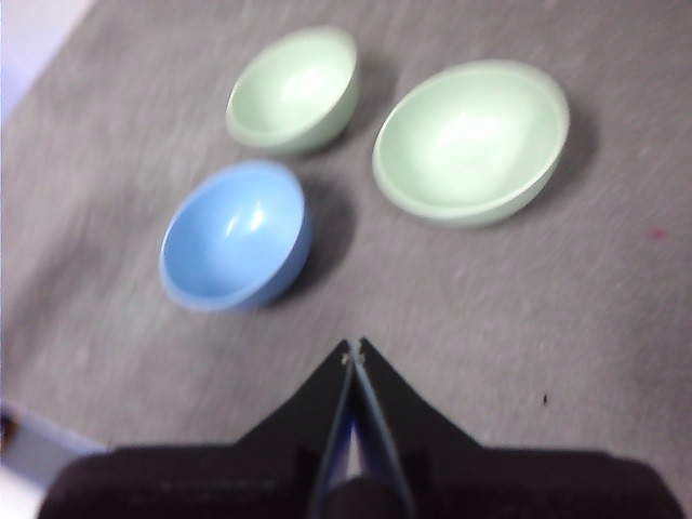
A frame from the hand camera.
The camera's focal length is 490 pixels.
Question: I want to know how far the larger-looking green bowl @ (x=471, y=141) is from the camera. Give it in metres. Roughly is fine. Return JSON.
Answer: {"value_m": 0.41}

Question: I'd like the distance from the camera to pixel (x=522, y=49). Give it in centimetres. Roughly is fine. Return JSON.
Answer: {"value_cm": 44}

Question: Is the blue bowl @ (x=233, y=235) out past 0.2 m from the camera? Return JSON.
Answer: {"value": true}

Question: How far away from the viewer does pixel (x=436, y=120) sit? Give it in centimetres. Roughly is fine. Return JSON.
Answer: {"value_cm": 41}

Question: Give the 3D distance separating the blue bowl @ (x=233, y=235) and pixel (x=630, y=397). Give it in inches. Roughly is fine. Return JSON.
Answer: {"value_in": 14}

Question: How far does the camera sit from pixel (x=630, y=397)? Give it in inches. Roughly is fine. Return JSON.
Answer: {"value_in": 11}

